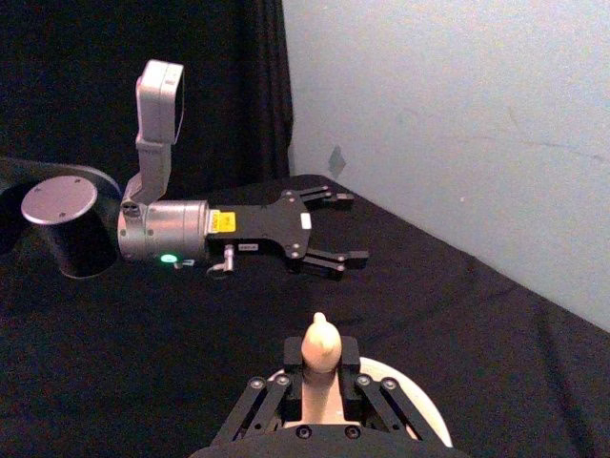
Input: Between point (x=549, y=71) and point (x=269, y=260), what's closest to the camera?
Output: Point (x=549, y=71).
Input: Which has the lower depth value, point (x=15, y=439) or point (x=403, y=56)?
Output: Point (x=15, y=439).
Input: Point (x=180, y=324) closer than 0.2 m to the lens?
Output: No.
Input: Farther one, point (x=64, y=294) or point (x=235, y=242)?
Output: Point (x=64, y=294).
